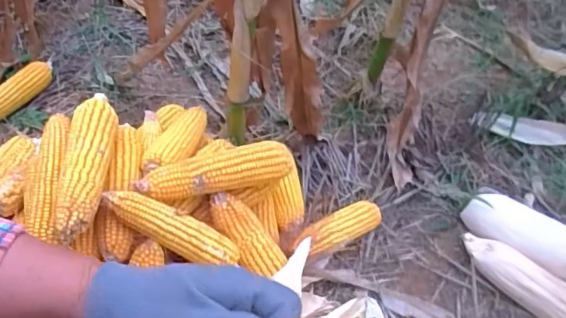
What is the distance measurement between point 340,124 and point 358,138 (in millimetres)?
48

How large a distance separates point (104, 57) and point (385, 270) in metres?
0.80

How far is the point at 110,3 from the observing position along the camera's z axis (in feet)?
4.16

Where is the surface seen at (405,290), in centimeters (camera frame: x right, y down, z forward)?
(19.6, 22.0, 87.3)

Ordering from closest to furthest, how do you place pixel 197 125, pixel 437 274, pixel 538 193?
1. pixel 197 125
2. pixel 437 274
3. pixel 538 193

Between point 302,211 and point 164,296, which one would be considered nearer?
point 164,296

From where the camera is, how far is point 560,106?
3.723 ft

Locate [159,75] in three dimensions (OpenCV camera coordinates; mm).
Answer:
(-281, -186, 1112)

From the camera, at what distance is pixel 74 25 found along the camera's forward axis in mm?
1207

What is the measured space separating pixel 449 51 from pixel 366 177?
0.50 m

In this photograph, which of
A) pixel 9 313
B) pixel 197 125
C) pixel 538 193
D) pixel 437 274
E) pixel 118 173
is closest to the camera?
pixel 9 313

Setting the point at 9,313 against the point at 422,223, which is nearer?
the point at 9,313

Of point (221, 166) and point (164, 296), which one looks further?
point (221, 166)

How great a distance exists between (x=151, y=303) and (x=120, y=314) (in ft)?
0.06

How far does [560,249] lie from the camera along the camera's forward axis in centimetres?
87.7

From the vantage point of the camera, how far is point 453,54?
1.32 meters

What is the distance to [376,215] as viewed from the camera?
907 millimetres

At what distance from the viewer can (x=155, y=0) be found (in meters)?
0.81

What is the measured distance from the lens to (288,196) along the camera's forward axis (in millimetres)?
862

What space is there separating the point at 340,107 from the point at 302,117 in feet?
0.58

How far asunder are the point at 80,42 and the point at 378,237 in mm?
822

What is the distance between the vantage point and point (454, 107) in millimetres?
1137

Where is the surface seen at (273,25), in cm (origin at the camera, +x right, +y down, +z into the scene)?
(-1.9, -20.1, 77.6)
